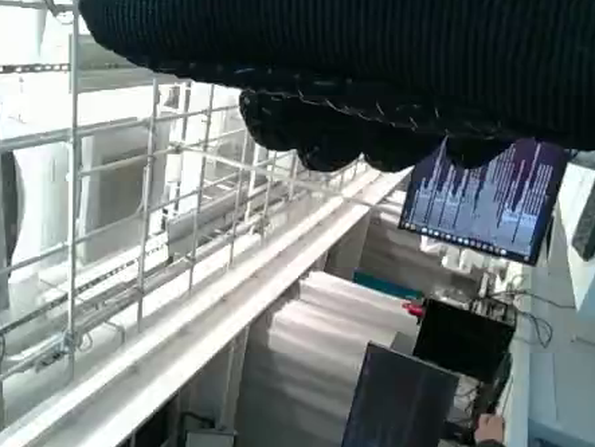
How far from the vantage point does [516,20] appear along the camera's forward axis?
0.191 feet

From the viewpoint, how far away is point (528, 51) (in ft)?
0.191

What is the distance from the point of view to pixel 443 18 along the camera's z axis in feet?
0.200

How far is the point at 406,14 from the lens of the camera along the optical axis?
6.3 cm

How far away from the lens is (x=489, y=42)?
0.060 meters
